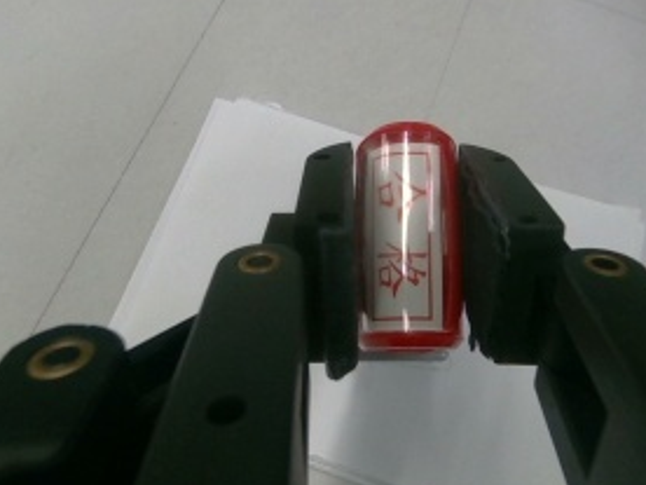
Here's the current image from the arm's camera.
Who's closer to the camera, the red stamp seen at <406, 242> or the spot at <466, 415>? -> The red stamp seen at <406, 242> is nearer the lens.
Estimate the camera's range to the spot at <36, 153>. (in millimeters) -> The camera is 184 millimeters from the spot at <36, 153>.
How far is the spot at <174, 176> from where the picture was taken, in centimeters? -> 18.0 centimeters.
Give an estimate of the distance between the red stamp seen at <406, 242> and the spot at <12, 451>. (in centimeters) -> ~7.1 centimeters
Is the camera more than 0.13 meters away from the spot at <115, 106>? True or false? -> true
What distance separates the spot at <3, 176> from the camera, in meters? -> The depth is 0.181 meters.
